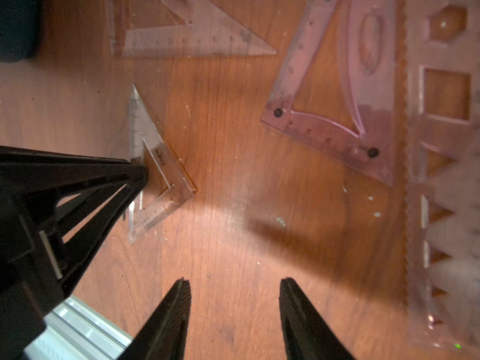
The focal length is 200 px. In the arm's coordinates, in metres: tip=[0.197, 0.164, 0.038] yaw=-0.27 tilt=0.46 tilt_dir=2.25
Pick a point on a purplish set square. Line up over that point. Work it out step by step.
Purplish set square: at (325, 133)
Where the gripper would land: (259, 255)
Gap right in the image ≈ 0.032 m
Gap up in the image ≈ 0.069 m
Image right, in the arm's axes = (cos(yaw), sin(yaw)) = (cos(-0.27), sin(-0.27)) = (0.964, -0.267)
Image up, in the arm's axes = (-sin(yaw), cos(yaw)) = (0.267, 0.964)
Move = gap right × image right + gap up × image up = 0.032 × (0.964, -0.267) + 0.069 × (0.267, 0.964) = (0.049, 0.058) m
Target = tip + move = (0.197, 0.164) + (0.049, 0.058) = (0.246, 0.222) m
Length of the move = √(0.049² + 0.058²) = 0.076 m
Lined up before moving (within 0.02 m)? 0.076 ≥ 0.02, so no
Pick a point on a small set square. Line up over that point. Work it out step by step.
Small set square: at (157, 156)
Where the gripper would land: (259, 255)
Gap right in the image ≈ -0.076 m
Gap up in the image ≈ 0.054 m
Image right, in the arm's axes = (cos(yaw), sin(yaw)) = (cos(-0.27), sin(-0.27)) = (0.964, -0.267)
Image up, in the arm's axes = (-sin(yaw), cos(yaw)) = (0.267, 0.964)
Move = gap right × image right + gap up × image up = -0.076 × (0.964, -0.267) + 0.054 × (0.267, 0.964) = (-0.059, 0.072) m
Target = tip + move = (0.197, 0.164) + (-0.059, 0.072) = (0.138, 0.236) m
Length of the move = √((-0.059)² + 0.072²) = 0.093 m
Lined up before moving (within 0.02 m)? 0.093 ≥ 0.02, so no
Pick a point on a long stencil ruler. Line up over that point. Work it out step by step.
Long stencil ruler: at (462, 187)
Where the gripper would land: (259, 255)
Gap right in the image ≈ 0.086 m
Gap up in the image ≈ 0.049 m
Image right, in the arm's axes = (cos(yaw), sin(yaw)) = (cos(-0.27), sin(-0.27)) = (0.964, -0.267)
Image up, in the arm's axes = (-sin(yaw), cos(yaw)) = (0.267, 0.964)
Move = gap right × image right + gap up × image up = 0.086 × (0.964, -0.267) + 0.049 × (0.267, 0.964) = (0.096, 0.024) m
Target = tip + move = (0.197, 0.164) + (0.096, 0.024) = (0.293, 0.188) m
Length of the move = √(0.096² + 0.024²) = 0.099 m
Lined up before moving (within 0.02 m)? 0.099 ≥ 0.02, so no
